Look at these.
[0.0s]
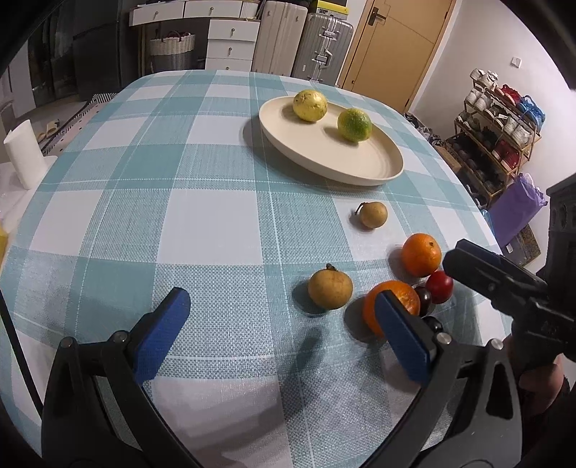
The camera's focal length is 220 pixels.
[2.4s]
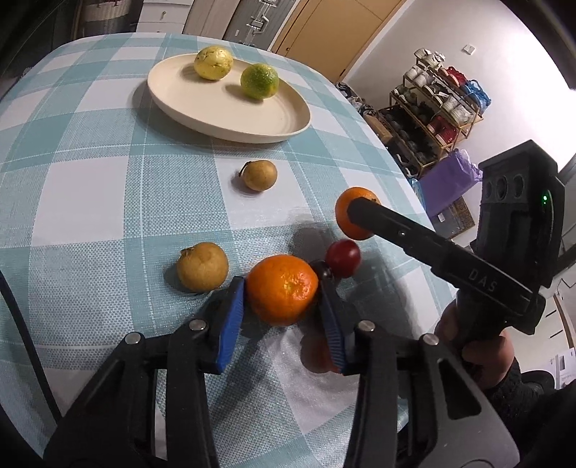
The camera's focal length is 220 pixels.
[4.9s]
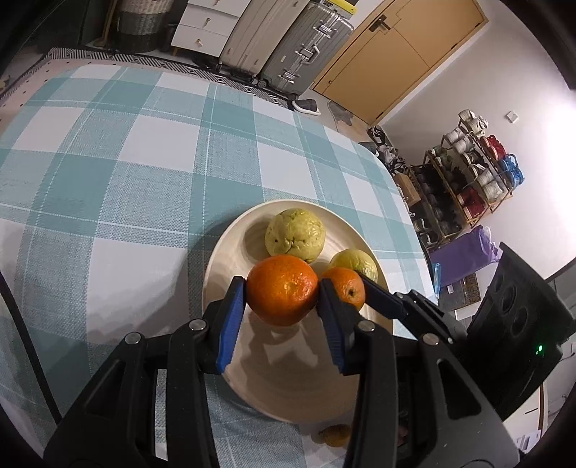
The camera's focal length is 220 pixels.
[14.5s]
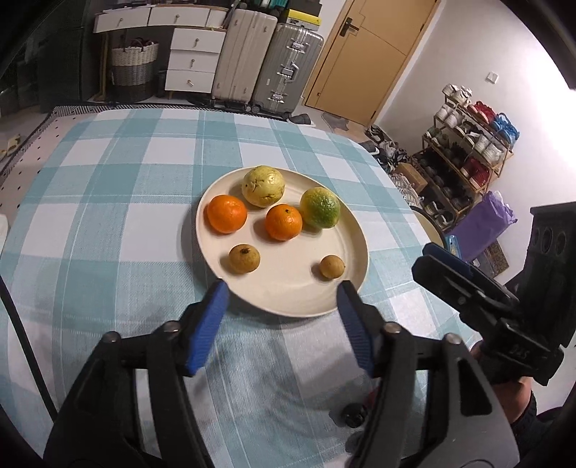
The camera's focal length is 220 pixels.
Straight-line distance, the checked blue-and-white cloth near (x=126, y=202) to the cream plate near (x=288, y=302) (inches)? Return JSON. {"result_in": 8.4}
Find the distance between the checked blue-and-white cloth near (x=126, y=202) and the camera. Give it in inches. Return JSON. {"result_in": 8.3}
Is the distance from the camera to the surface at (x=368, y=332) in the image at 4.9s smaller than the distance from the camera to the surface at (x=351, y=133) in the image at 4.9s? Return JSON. {"result": true}
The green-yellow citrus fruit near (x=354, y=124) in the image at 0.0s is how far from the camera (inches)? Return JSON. {"result_in": 10.4}
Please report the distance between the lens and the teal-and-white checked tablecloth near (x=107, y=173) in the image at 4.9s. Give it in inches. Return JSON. {"result_in": 5.6}
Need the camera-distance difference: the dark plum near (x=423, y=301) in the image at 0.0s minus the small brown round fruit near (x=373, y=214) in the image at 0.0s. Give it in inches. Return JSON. {"result_in": -1.9}
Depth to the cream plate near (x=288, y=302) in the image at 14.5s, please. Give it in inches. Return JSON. {"result_in": 7.9}
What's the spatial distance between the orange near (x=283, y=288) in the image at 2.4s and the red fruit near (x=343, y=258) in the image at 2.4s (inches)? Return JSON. {"result_in": 2.5}
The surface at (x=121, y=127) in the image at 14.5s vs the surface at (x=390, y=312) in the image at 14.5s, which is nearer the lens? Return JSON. {"result": "surface at (x=390, y=312) in the image at 14.5s"}
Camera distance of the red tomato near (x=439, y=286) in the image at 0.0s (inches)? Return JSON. {"result_in": 5.8}
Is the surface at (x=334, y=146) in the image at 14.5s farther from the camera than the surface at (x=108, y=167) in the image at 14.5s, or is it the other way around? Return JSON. {"result": "surface at (x=334, y=146) in the image at 14.5s"}
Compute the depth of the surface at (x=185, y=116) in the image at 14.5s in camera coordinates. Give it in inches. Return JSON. {"result_in": 14.2}
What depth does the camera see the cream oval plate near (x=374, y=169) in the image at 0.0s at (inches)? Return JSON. {"result_in": 10.3}
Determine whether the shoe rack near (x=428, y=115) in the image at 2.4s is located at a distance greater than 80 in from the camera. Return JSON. {"result": false}
